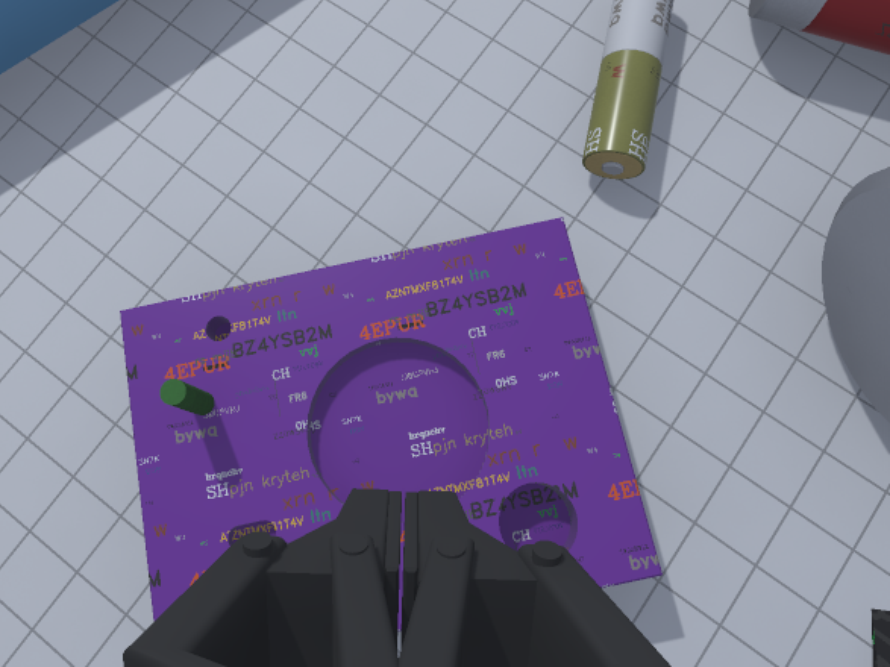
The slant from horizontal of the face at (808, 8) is 85 deg.
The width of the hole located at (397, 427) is 5 cm.
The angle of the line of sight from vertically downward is 12 deg.
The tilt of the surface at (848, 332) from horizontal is 90 deg.
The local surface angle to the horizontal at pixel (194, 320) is 0 deg.
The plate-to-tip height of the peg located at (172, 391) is 2 cm.
